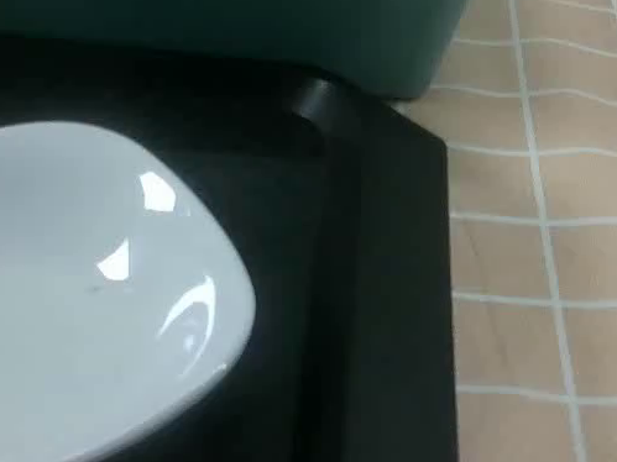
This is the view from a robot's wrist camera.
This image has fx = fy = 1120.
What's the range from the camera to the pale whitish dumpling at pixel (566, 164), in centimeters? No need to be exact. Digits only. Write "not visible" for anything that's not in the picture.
not visible

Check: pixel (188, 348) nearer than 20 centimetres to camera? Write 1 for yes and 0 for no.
0

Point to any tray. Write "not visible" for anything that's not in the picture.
(378, 378)

